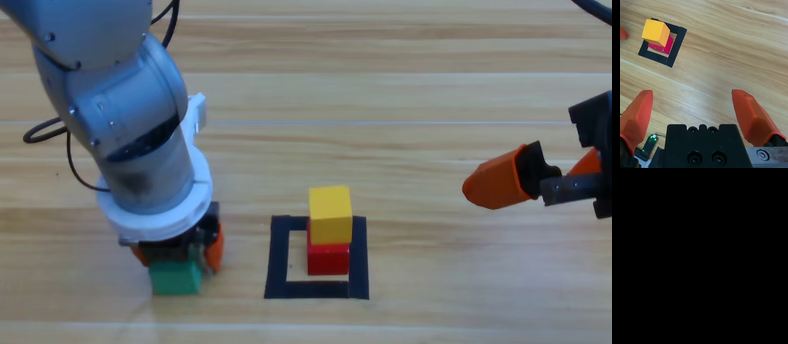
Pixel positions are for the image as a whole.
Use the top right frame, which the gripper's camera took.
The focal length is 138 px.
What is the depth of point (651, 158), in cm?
35.5
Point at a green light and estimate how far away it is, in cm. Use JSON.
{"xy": [647, 145], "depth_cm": 34.9}
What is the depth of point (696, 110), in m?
0.34
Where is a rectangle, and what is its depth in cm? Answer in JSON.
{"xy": [677, 47], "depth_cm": 34.4}
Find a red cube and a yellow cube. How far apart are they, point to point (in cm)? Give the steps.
Red cube: pixel (661, 47), depth ≈ 31.0 cm
Yellow cube: pixel (656, 31), depth ≈ 26.5 cm
Difference across the image ≈ 1.8 cm
Depth difference = 31.0 - 26.5 = 4.5 cm
Straight-line distance = √(difference across the image² + depth difference²) = √(1.8² + 4.5²) = 4.8 cm
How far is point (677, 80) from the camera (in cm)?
34.4
